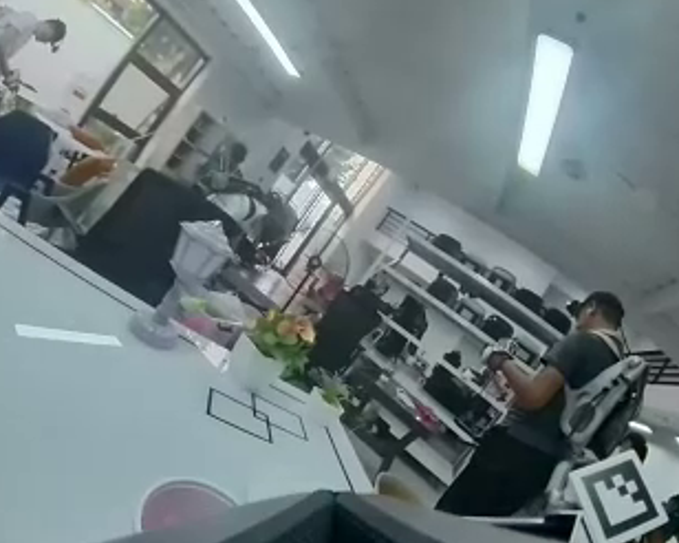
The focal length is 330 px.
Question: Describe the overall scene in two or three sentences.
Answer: The tilted view shows a bright workroom with a white table in the foreground holding potted plants and a few other items. A person in a dark shirt and cap, wearing a pack on their back, stands at the right near shelves full of dark items. Another person is partly visible at the upper left, near a window.

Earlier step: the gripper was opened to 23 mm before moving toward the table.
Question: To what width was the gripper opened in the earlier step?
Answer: 23 mm

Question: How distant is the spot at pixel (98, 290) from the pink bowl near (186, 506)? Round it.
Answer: around 41 centimetres

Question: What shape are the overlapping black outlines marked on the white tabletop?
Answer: Squares or rectangles

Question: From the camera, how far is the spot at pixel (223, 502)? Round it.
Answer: around 16 centimetres

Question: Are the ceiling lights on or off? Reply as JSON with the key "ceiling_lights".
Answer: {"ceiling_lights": "on"}

